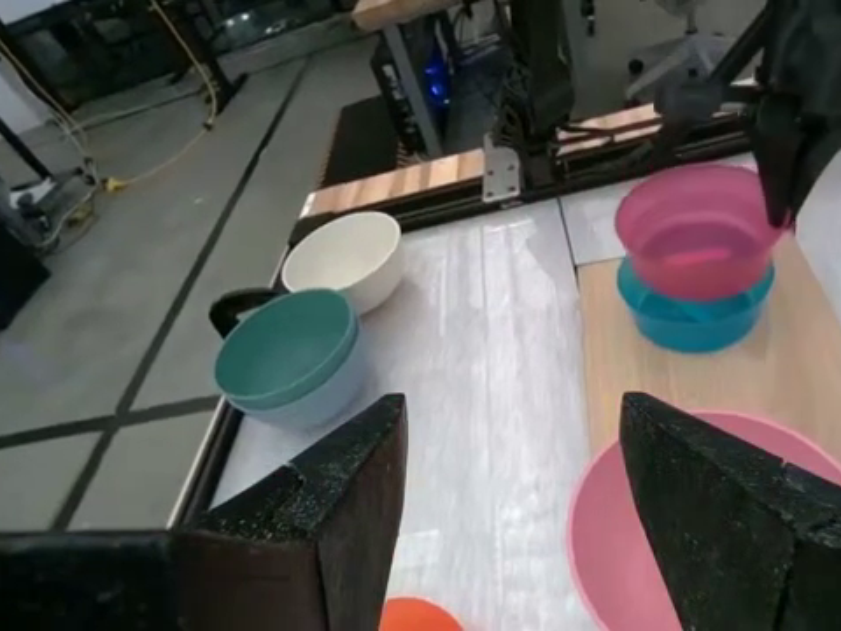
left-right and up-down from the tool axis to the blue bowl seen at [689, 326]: right 0.158 m, down 0.093 m
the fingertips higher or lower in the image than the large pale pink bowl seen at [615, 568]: higher
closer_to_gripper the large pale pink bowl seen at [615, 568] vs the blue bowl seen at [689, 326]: the large pale pink bowl
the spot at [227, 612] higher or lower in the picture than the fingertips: lower
